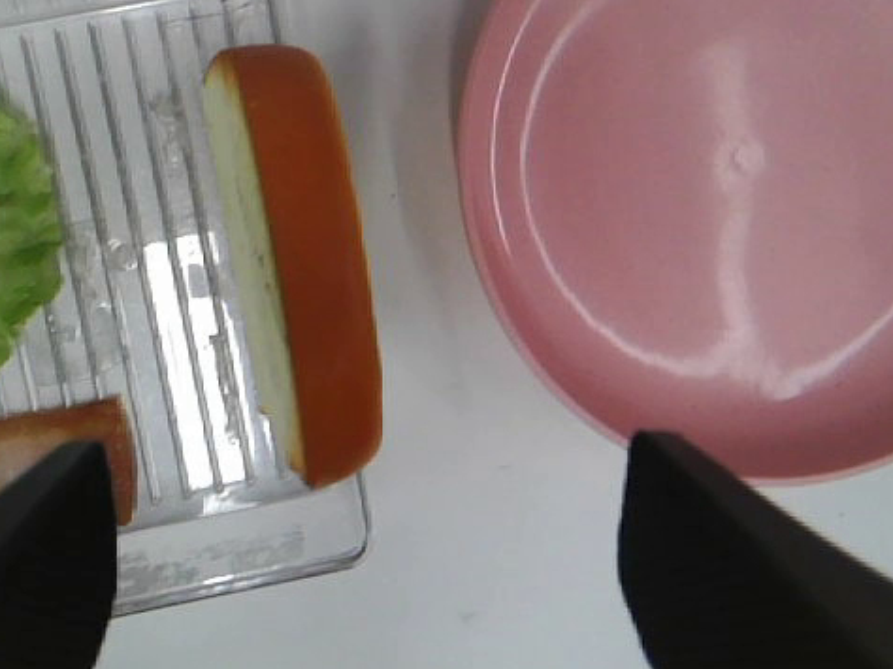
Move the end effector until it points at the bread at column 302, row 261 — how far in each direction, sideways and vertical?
1 cm left, 1 cm up

